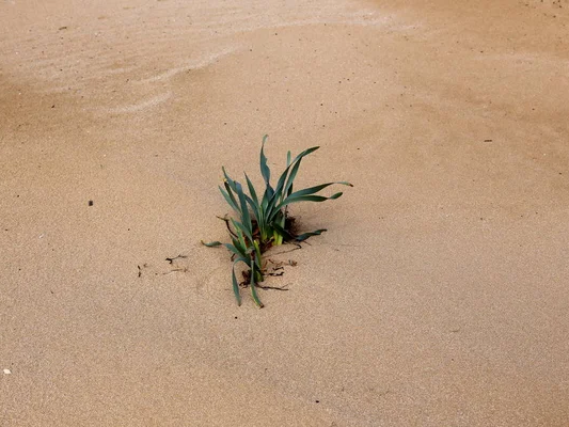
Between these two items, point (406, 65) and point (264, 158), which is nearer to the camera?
point (264, 158)

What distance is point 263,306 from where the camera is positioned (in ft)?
9.62

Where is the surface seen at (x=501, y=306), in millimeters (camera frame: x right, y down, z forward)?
(917, 395, 3030)

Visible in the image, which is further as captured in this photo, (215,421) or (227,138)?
(227,138)

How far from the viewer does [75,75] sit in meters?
5.52

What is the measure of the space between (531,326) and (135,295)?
1.65 metres

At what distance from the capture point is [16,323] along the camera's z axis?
285 centimetres

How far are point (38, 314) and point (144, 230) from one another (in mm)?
795

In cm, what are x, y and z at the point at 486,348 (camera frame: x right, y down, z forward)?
(77, 52, 274)

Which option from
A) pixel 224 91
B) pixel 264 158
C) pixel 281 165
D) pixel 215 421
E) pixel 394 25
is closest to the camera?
pixel 215 421

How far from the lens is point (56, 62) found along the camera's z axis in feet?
18.8

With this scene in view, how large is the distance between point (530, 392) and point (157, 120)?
323 cm

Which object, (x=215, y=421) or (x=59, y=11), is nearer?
(x=215, y=421)

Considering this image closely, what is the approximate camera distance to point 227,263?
325cm

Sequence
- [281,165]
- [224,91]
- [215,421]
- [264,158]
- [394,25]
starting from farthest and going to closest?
[394,25]
[224,91]
[281,165]
[264,158]
[215,421]

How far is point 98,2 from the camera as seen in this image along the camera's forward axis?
6949 millimetres

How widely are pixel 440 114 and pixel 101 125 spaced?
2.34m

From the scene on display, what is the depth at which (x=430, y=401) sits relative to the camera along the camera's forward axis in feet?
8.02

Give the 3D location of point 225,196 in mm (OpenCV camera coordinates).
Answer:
(-281, -79, 3406)

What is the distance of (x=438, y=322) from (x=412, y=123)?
7.49ft

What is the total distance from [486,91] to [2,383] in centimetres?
407

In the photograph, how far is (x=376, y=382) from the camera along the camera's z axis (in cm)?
253

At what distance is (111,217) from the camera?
3.70 meters
